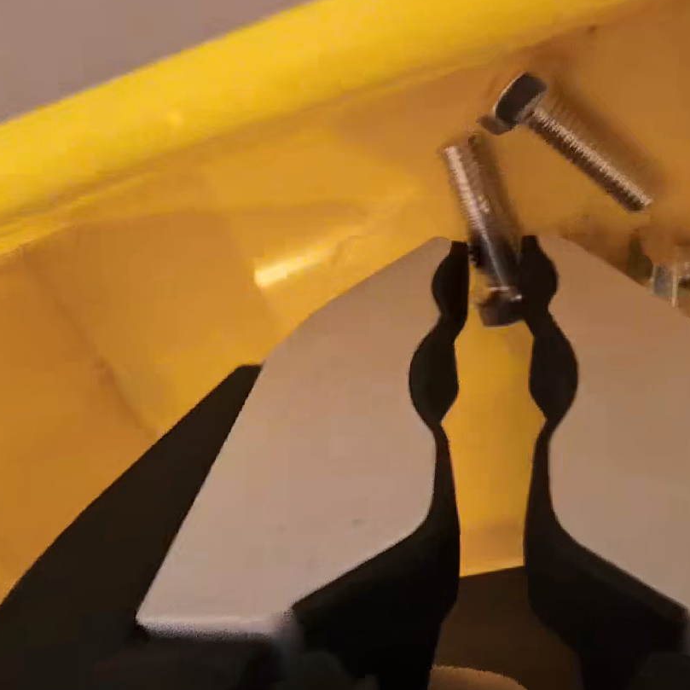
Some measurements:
**I'm trying to figure out if the point at 55,531 or the point at 595,492 is closer to the camera. Which?**
The point at 595,492.

**Please give distance of the point at 595,492 from the point at 146,613.**
4.6 cm.

**Give the 3D distance separating the point at 55,531 and the point at 366,564.**
12.2 cm.

**Of the two, the point at 460,463 and the point at 146,613, which is closest to the camera?**
The point at 146,613.

**Is the point at 307,379 nearer to the point the photo was taken from than the point at 366,564?**
Nope.

